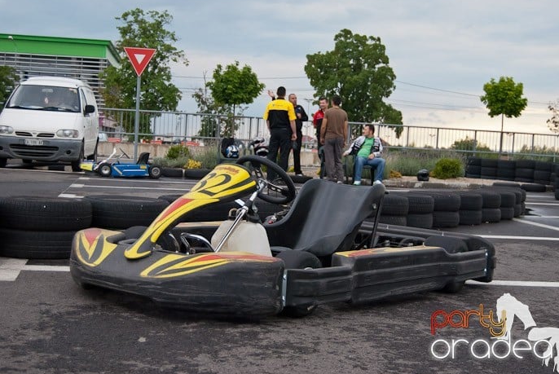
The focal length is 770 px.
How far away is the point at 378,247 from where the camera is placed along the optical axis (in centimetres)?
611

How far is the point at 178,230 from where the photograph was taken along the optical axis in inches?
217

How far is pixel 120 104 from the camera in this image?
154ft

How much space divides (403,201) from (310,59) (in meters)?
52.1

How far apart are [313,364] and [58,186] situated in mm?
9399

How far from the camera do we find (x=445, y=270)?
5.58 meters

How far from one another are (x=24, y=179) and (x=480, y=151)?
54.0 ft

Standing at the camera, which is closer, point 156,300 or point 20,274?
point 156,300

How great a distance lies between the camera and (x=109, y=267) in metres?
4.52

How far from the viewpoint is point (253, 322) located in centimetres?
453

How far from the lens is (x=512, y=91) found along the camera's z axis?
30416 millimetres

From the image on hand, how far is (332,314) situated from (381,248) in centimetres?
72

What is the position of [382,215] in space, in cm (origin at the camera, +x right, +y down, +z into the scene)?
(115, 32, 859)

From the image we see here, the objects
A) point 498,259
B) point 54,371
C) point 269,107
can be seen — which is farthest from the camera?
point 269,107

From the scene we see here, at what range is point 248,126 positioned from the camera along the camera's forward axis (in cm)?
2193

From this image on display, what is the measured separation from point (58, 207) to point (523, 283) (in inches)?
150

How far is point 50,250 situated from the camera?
6.11m

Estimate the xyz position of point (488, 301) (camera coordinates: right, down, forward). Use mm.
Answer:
(1507, 822, 5560)

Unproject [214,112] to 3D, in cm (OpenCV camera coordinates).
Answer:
(-325, -376, 3865)

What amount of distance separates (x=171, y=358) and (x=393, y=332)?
1411mm

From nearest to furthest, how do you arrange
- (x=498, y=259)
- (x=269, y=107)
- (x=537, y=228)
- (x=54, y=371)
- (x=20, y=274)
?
(x=54, y=371)
(x=20, y=274)
(x=498, y=259)
(x=537, y=228)
(x=269, y=107)

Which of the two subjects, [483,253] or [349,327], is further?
[483,253]

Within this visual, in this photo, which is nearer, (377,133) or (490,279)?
(490,279)
